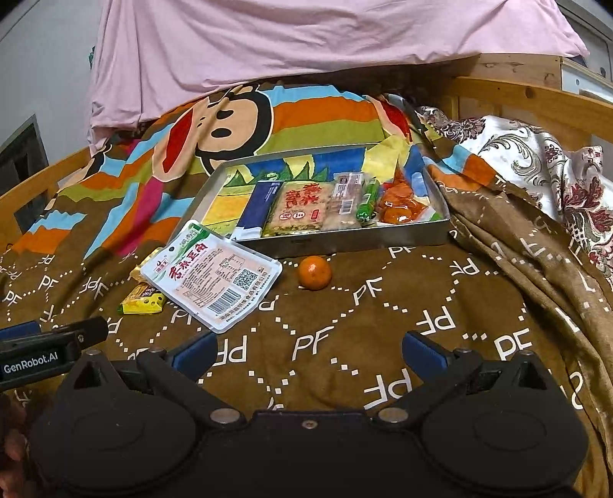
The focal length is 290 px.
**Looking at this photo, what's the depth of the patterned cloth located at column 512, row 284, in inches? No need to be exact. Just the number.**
8

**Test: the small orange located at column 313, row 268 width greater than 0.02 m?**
Yes.

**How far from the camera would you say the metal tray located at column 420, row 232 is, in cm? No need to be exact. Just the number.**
30

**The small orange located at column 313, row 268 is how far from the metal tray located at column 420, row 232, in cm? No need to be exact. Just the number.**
12

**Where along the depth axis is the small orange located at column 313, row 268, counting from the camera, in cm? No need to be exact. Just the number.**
28

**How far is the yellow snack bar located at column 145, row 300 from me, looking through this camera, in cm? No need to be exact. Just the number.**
27

